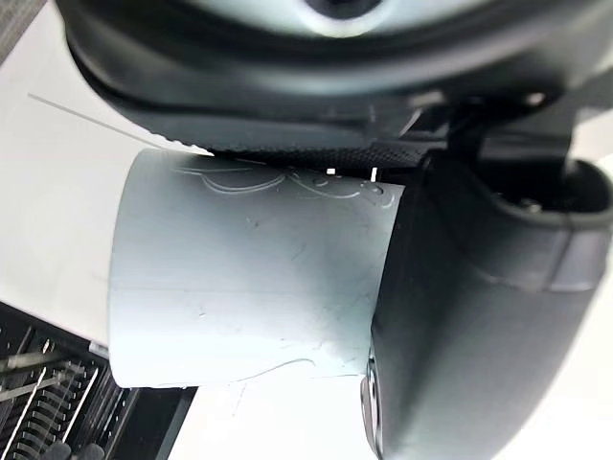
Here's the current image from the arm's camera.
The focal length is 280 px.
Which is the closer of the two, pixel (401, 216) or pixel (233, 20)? Reply in plain English.
Answer: Pixel (233, 20) sits closer.
what is distance of pixel (86, 375) to the camera
Reply in plain English.
Answer: Close to 575 mm.
how far between pixel (401, 216) and pixel (350, 158)
Reply in plain English.
Answer: I get 29 mm.
